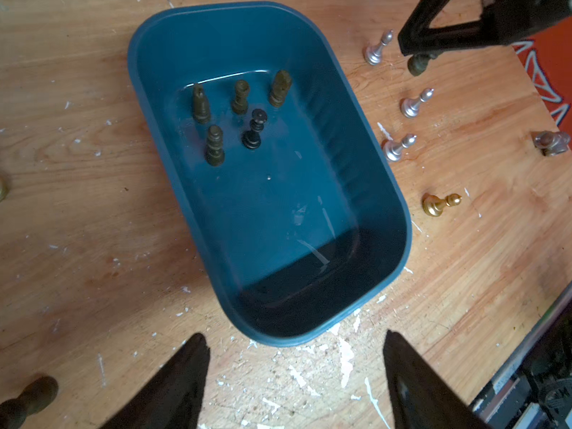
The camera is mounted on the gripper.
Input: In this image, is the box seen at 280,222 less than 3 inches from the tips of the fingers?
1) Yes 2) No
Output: 2) No
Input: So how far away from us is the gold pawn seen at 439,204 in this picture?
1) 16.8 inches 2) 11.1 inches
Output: 2) 11.1 inches
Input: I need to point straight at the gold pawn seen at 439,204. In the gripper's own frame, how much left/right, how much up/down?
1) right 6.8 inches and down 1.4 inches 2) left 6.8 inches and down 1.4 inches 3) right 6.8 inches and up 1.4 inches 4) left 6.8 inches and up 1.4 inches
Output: 1) right 6.8 inches and down 1.4 inches
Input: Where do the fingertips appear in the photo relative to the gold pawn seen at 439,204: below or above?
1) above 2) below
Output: 2) below
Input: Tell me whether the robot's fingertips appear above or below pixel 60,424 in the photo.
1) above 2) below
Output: 1) above
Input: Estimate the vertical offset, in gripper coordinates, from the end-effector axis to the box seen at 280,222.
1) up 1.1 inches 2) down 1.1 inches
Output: 2) down 1.1 inches
